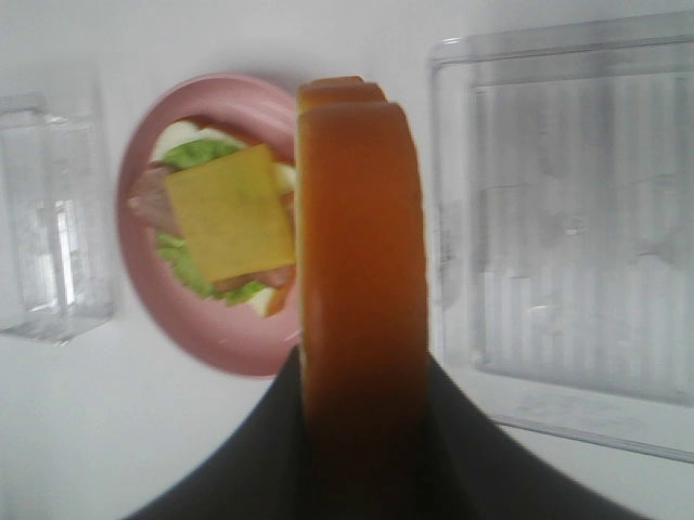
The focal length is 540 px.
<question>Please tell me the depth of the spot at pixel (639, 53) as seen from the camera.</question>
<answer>roughly 279 millimetres</answer>
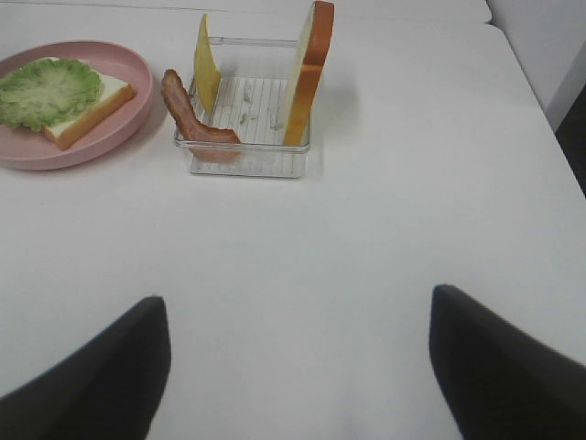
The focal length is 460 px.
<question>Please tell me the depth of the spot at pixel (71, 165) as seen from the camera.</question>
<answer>roughly 470 millimetres</answer>
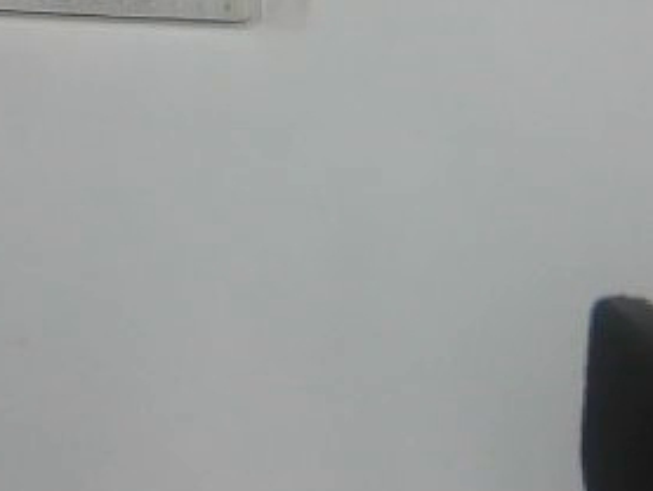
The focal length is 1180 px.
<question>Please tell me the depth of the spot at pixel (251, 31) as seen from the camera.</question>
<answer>roughly 465 millimetres</answer>
